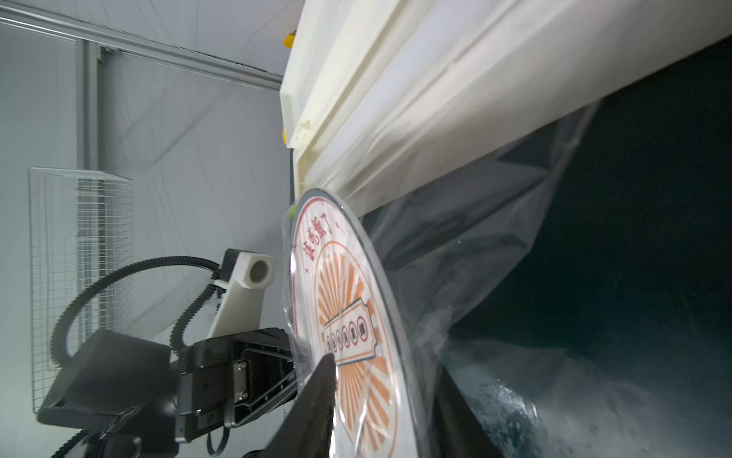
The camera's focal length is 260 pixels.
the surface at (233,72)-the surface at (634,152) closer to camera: the surface at (634,152)
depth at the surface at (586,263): 13 cm
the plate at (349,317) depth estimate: 13 cm
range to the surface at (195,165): 61 cm
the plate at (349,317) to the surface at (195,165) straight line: 65 cm
